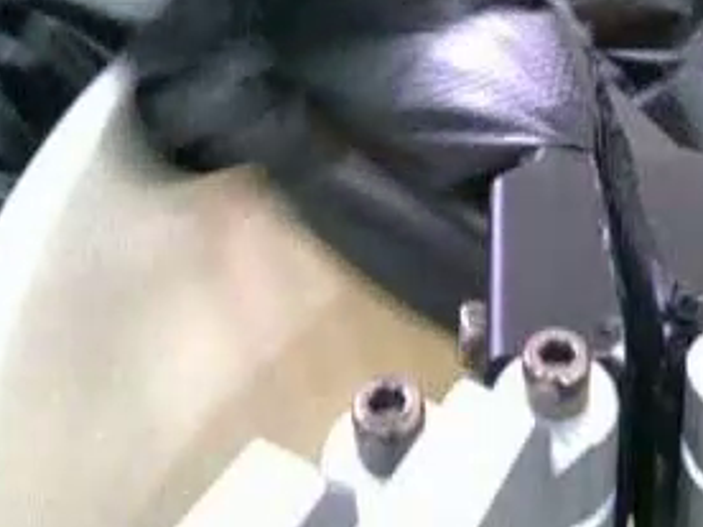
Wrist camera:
[INFO] camera-to-pixel (x=253, y=26) distance: 208 mm
[INFO] lens-to-pixel (x=273, y=143) distance: 199 mm
[INFO] camera range to pixel (x=87, y=446): 199 mm
[INFO] distance camera to pixel (x=141, y=263): 217 mm
[INFO] depth reading for pixel (x=161, y=154): 220 mm
[INFO] spatial distance pixel (x=273, y=143) to pixel (x=87, y=446): 64 mm
[INFO] pixel (x=296, y=36) camera range: 196 mm
